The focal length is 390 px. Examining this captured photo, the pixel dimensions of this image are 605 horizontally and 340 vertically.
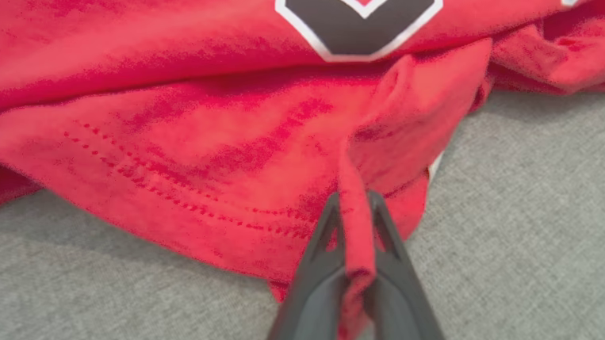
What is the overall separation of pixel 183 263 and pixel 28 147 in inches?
1.96

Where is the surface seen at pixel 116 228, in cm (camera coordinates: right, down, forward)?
(-5.4, 1.7, 11.8)

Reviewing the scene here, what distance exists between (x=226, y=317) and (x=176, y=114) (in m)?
0.060

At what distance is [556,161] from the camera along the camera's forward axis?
137 millimetres

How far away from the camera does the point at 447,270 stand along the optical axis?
4.43 inches

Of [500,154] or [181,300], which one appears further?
[500,154]

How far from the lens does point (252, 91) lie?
125mm

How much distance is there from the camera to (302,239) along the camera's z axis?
10.6cm

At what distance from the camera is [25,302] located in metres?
0.106

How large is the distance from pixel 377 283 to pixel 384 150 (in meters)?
0.050

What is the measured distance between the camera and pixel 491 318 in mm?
106

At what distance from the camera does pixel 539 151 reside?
139 mm

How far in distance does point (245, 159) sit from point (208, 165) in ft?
0.034

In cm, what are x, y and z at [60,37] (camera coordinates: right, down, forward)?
(-8.1, -4.5, 13.9)

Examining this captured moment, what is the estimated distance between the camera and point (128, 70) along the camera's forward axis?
117mm

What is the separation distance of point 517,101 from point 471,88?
42 millimetres

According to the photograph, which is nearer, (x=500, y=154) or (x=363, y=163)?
(x=363, y=163)

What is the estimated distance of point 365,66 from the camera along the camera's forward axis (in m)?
0.128

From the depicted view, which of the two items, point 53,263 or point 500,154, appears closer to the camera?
point 53,263

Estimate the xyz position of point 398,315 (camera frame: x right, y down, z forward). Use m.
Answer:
(0.017, 0.025, 0.065)

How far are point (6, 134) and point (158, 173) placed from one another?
41 mm
